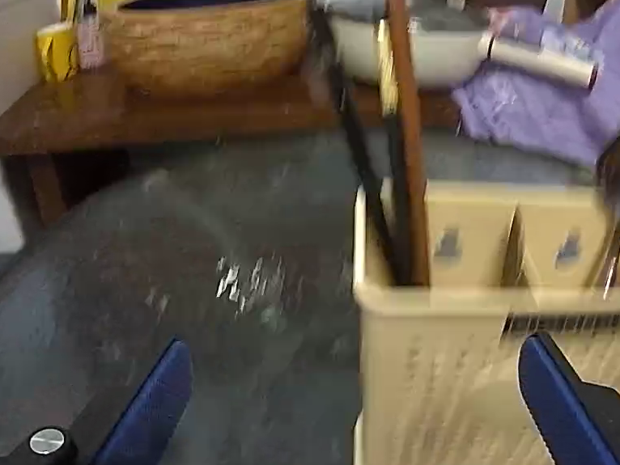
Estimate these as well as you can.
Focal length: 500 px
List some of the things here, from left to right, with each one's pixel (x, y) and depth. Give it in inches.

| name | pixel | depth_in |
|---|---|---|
| yellow cup | [56, 46] | 32.8 |
| white cooking pot | [443, 57] | 29.3 |

